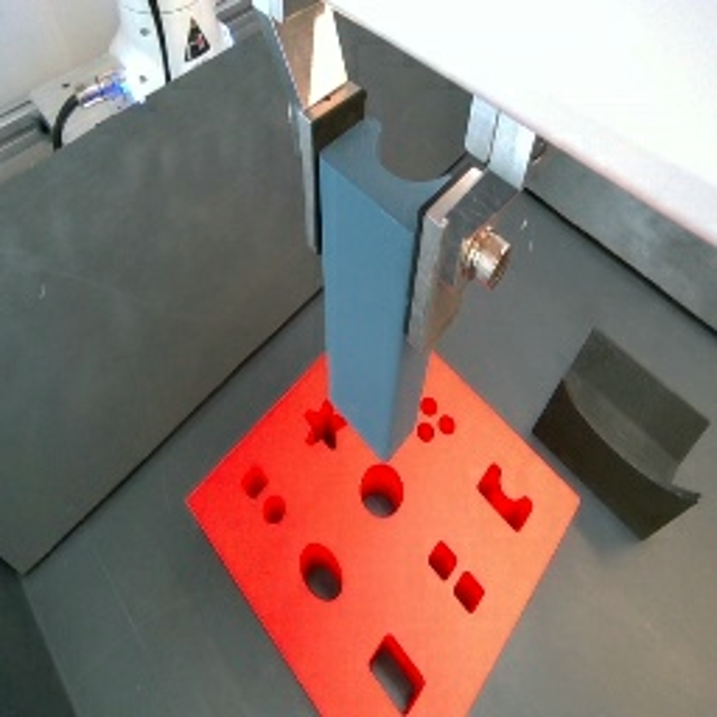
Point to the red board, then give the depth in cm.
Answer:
(281, 550), 33.2 cm

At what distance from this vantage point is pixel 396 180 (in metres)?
0.13

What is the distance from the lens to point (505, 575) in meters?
0.33

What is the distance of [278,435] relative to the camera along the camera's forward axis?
37.3 cm

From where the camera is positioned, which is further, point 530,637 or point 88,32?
point 88,32

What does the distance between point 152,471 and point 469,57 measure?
407 millimetres

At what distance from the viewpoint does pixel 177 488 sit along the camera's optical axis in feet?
1.32

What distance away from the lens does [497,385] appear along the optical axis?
46.1 cm

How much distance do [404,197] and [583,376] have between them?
1.341 ft

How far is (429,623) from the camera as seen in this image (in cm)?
31.3

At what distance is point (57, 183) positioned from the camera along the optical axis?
32.7cm

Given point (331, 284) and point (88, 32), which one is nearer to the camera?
point (331, 284)

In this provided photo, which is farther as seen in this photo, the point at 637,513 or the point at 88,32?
the point at 88,32

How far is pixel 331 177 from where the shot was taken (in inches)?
5.16

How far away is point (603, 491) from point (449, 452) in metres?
0.16

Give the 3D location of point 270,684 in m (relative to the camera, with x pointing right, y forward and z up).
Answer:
(-0.062, 0.337, -0.188)

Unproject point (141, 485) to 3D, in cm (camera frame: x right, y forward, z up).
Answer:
(-19.2, 40.2, -8.6)

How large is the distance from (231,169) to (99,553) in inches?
11.36
